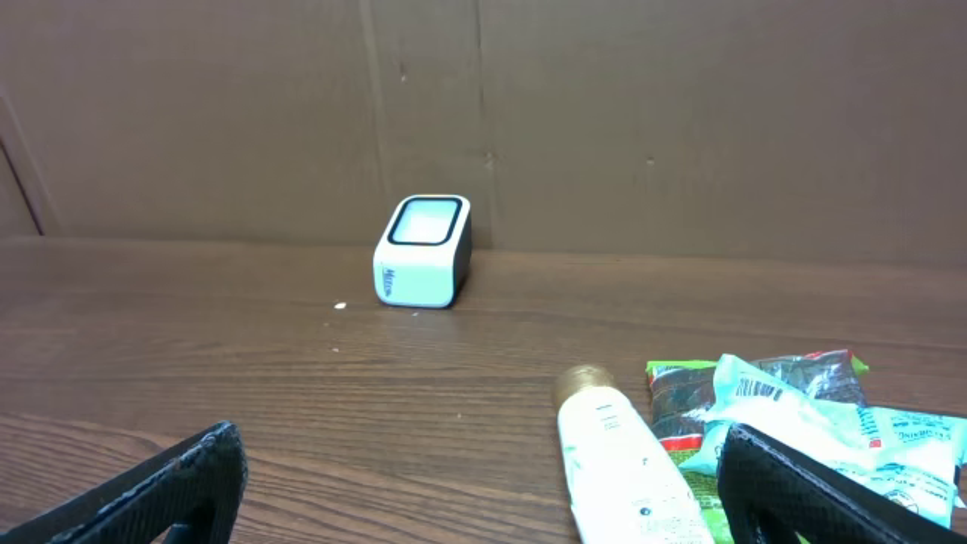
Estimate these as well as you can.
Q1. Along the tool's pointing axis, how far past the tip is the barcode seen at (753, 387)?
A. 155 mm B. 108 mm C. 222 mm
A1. A.

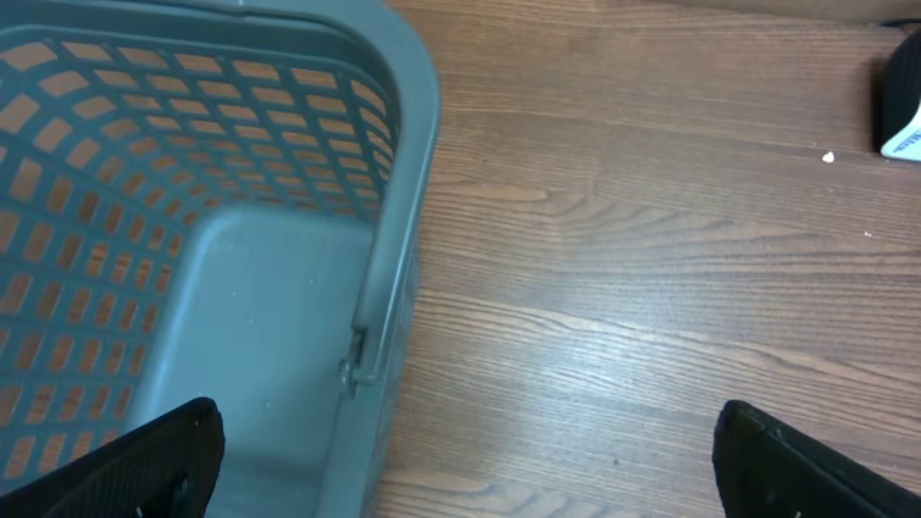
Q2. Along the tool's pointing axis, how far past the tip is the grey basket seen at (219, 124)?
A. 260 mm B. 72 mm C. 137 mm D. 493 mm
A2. A.

